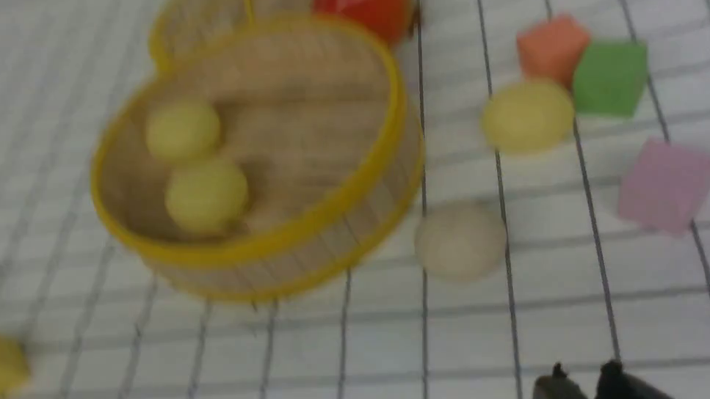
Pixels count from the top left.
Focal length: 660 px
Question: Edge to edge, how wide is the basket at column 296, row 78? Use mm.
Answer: about 201mm

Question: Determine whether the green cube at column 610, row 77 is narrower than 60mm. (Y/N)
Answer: Y

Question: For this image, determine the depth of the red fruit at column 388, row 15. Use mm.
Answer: about 483mm

